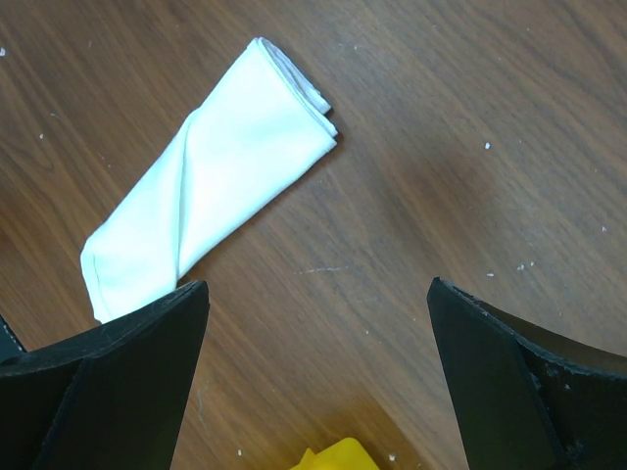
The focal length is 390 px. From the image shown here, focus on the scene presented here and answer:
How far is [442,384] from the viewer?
282 millimetres

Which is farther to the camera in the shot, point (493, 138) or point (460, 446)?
point (460, 446)

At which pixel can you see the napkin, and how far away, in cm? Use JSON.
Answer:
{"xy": [206, 186], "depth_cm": 29.4}

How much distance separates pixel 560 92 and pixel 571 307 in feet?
0.444

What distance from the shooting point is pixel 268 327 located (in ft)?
1.049

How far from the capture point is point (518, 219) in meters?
0.248

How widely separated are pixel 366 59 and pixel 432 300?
0.187 meters

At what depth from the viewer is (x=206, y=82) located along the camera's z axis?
30.2cm

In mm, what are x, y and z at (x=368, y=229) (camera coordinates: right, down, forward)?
(34, -8, 281)

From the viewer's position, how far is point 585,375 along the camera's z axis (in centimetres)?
6.1

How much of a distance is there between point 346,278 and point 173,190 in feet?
0.489

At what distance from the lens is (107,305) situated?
314 mm

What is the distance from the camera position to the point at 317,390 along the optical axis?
0.315 meters

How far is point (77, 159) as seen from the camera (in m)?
0.356

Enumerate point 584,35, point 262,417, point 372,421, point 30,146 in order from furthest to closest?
point 30,146
point 262,417
point 372,421
point 584,35

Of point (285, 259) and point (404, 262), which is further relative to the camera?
point (285, 259)

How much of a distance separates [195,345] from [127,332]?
45 mm

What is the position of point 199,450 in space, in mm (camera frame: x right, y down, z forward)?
(-117, 202, 367)
